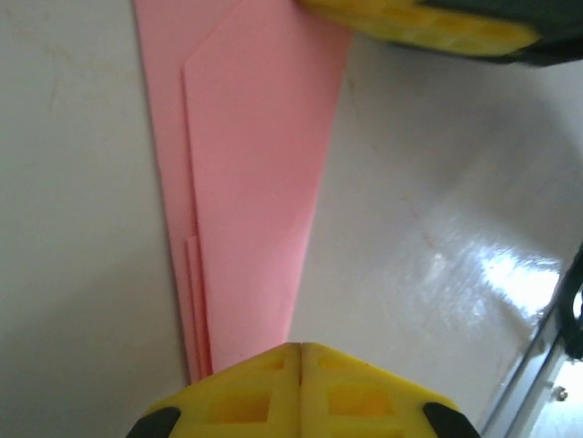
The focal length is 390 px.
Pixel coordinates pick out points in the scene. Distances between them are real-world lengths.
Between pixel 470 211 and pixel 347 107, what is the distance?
89 mm

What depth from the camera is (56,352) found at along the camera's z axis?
8.2 centimetres

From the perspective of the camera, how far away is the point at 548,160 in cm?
22.7

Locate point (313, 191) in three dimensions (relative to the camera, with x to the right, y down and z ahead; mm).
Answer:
(7, -8, 121)

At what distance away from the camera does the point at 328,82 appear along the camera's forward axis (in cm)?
11.9

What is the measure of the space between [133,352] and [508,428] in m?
0.24

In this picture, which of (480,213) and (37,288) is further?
(480,213)

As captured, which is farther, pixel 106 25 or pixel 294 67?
pixel 294 67

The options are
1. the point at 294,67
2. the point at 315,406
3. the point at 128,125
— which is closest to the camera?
the point at 315,406

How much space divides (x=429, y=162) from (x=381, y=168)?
0.03 meters

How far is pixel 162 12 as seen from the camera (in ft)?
0.29

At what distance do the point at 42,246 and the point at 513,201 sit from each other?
211mm

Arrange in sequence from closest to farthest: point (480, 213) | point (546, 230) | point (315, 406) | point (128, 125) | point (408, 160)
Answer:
point (315, 406), point (128, 125), point (408, 160), point (480, 213), point (546, 230)

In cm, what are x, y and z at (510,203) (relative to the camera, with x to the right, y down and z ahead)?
(11.5, -0.8, 20.3)

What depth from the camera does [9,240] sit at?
75 mm

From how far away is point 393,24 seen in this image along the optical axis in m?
0.10

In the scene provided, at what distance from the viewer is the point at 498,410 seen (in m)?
0.22

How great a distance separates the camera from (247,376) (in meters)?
0.07

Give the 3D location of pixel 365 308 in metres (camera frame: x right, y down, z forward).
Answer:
(0.027, 0.032, 0.141)

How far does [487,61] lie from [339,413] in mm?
110

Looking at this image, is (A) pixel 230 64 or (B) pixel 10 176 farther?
(A) pixel 230 64

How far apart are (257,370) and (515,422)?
0.24m

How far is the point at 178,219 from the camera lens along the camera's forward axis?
95 mm
